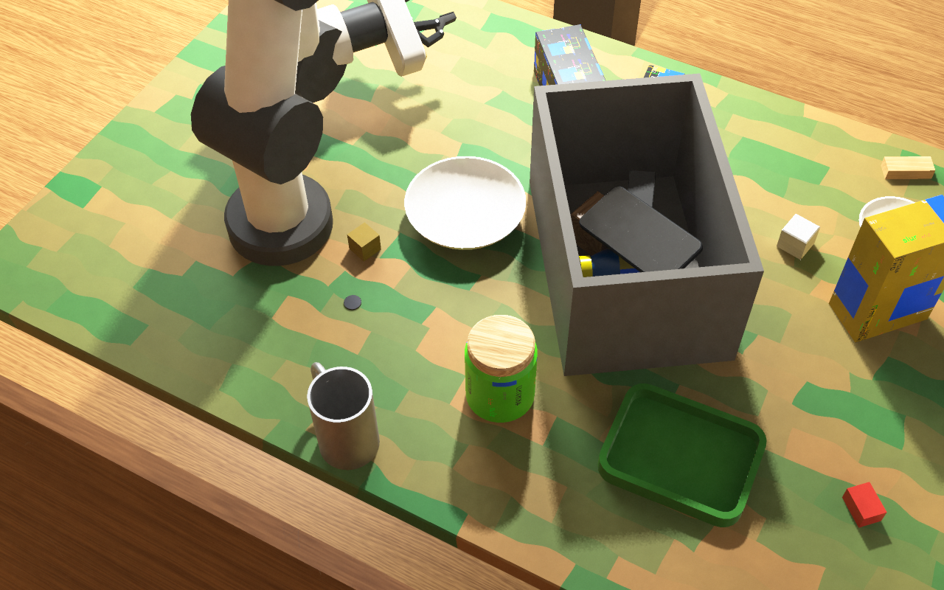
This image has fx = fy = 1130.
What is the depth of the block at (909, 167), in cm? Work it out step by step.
True span: about 6.8 cm
Edges: (881, 167), (934, 167)
Apparent span = 934 - 881 = 53 px
Distance = focal length * true span / apparent span = 1130 * 6.8 / 53 = 145.0 cm
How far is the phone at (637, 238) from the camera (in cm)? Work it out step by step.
True span: about 7.2 cm
Edges: (624, 259), (657, 211)
Apparent span = sqrt((657 - 624)^2 + (259 - 211)^2) = 58 px
Distance = focal length * true span / apparent span = 1130 * 7.2 / 58 = 140.3 cm
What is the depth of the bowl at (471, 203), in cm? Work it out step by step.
True span: about 15.2 cm
Edges: (405, 203), (525, 203)
Apparent span = 525 - 405 = 120 px
Distance = focal length * true span / apparent span = 1130 * 15.2 / 120 = 143.1 cm
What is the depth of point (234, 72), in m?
1.21
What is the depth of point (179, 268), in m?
1.39
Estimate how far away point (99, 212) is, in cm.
144.8
